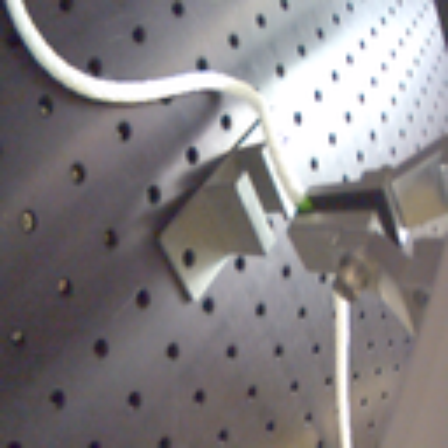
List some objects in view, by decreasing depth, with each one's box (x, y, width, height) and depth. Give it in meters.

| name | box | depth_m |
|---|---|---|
| gray metal bracket | [161, 147, 133, 154] | 0.169 |
| white cable | [4, 0, 300, 203] | 0.149 |

